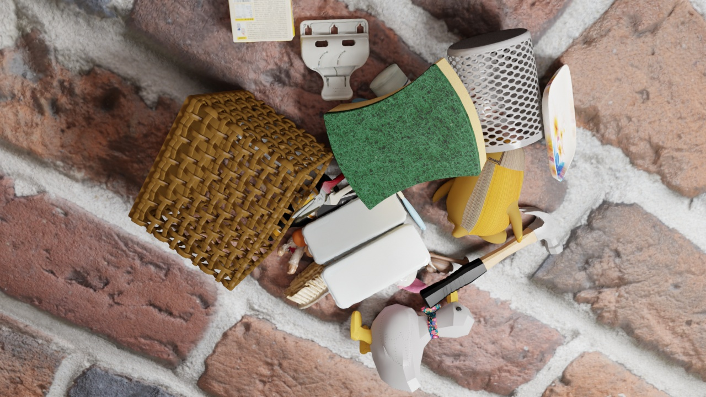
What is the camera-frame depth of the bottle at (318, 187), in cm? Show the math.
Opposite edges: (276, 231), (343, 175)
Actual size parallel to the image plane: about 18.0 cm
Size in the image = sqrt((343 - 276)^2 + (231 - 175)^2) = 87 px
Focal length: about 510 px
Depth = focal length * actual size / size in the image = 510 * 18.0 / 87 = 105.5 cm
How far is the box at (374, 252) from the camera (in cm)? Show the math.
Opposite edges: (322, 278), (417, 230)
Actual size parallel to the image plane: about 21.0 cm
Size in the image = sqrt((417 - 322)^2 + (278 - 230)^2) = 106 px
Depth = focal length * actual size / size in the image = 510 * 21.0 / 106 = 101.0 cm
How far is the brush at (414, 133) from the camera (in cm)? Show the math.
Opposite edges: (341, 171), (475, 109)
Actual size parallel to the image plane: about 26.1 cm
Size in the image = sqrt((475 - 341)^2 + (171 - 109)^2) = 148 px
Depth = focal length * actual size / size in the image = 510 * 26.1 / 148 = 89.9 cm
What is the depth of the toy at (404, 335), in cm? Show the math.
Opposite edges: (351, 339), (472, 316)
Actual size parallel to the image plane: about 27.2 cm
Size in the image = sqrt((472 - 351)^2 + (339 - 316)^2) = 123 px
Depth = focal length * actual size / size in the image = 510 * 27.2 / 123 = 112.8 cm
